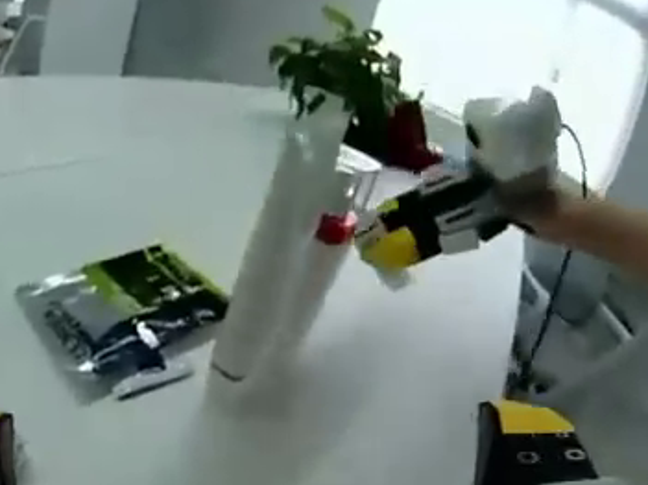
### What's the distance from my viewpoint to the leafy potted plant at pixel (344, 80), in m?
0.917 metres

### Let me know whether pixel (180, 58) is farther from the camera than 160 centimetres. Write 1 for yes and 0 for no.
1

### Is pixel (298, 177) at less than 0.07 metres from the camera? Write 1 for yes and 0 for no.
0

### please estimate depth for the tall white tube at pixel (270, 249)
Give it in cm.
17.8 centimetres

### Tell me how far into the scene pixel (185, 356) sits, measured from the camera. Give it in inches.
10.2 inches

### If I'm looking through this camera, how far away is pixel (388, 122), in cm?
104.2 centimetres

